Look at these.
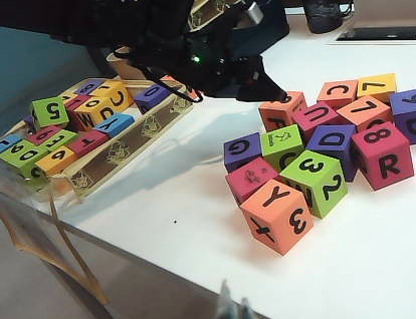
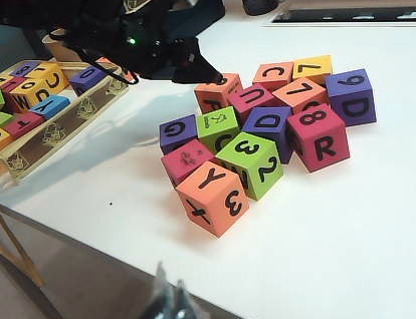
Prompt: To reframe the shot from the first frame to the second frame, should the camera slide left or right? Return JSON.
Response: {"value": "right"}

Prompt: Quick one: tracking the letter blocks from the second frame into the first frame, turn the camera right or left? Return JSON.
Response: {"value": "right"}

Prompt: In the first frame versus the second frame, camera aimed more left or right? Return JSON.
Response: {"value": "left"}

